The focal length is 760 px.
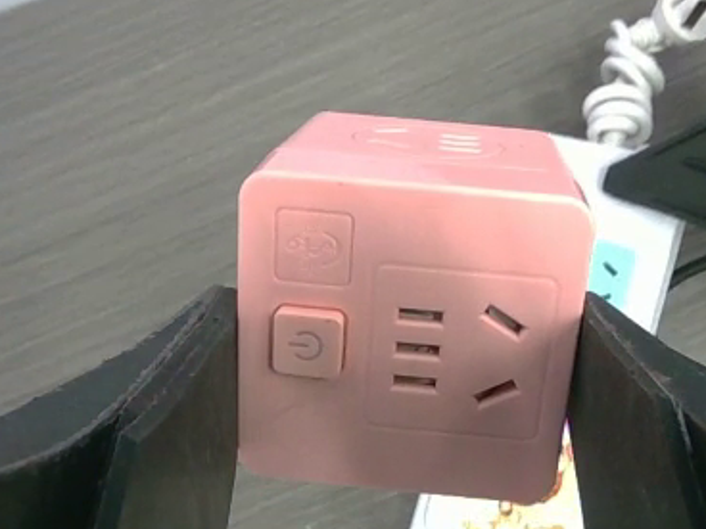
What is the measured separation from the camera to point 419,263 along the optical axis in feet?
0.40

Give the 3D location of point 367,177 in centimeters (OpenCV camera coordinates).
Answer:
(0.2, -1.4, 11.9)

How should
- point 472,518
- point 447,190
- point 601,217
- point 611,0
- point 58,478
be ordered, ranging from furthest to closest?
point 611,0
point 601,217
point 472,518
point 447,190
point 58,478

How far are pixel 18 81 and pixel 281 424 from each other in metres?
0.43

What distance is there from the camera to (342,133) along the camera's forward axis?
0.14 m

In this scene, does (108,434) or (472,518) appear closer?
(108,434)

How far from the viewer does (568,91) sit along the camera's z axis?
1.386ft

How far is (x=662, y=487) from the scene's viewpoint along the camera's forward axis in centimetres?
8.6

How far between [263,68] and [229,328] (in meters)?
0.35

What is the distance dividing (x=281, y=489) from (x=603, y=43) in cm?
30.9

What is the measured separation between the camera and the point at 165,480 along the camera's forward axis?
100 millimetres

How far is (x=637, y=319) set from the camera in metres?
0.30

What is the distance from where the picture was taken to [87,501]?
0.255 feet

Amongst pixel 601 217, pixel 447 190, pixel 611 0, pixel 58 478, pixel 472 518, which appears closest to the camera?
pixel 58 478

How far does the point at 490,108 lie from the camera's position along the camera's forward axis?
429 millimetres

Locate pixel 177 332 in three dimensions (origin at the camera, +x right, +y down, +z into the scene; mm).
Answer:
(-27, 10, 120)

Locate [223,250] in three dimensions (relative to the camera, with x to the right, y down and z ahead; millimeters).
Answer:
(-73, -9, 438)

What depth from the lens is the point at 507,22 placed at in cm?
43.8

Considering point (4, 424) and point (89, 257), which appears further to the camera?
point (89, 257)

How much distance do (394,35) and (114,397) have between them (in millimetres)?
389

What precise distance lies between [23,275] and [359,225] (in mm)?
385

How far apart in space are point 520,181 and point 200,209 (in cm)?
34.3

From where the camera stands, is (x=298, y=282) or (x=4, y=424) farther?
(x=298, y=282)
